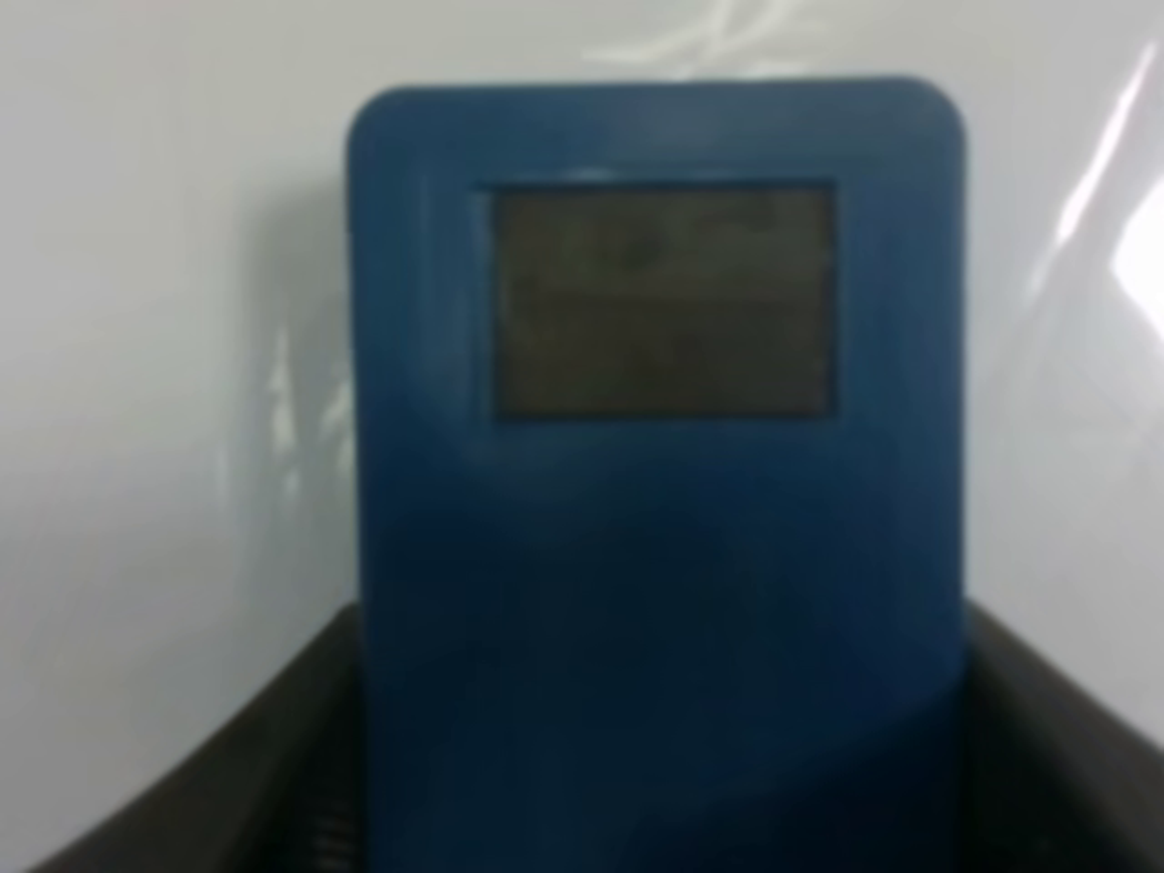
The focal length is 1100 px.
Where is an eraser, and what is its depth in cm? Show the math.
Pixel: (655, 457)
Edges: (358, 478), (960, 476)
Size in the image = √((960 − 358)² + (478 − 476)²) = 602 px
Physical size ≈ 5.2 cm
Depth = focal length × physical size ÷ size in the image = 1100 × 5.2 ÷ 602 = 9.5 cm
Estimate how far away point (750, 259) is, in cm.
9.3
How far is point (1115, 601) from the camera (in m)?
0.149
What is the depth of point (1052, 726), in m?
0.086
